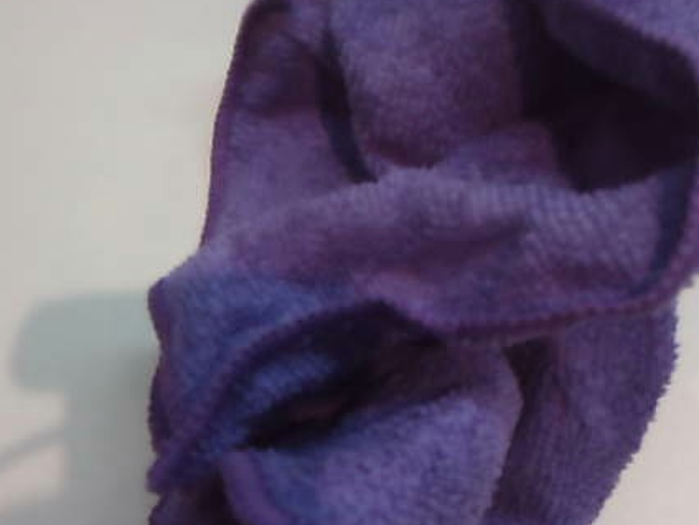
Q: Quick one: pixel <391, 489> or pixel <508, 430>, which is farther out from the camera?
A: pixel <508, 430>
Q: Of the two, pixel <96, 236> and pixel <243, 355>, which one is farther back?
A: pixel <96, 236>
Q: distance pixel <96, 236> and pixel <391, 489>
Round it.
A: 13 cm
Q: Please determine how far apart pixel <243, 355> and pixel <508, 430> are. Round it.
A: 5 cm
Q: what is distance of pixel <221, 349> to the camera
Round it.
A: 14 cm
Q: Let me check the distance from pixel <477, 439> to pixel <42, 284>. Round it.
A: 14 cm
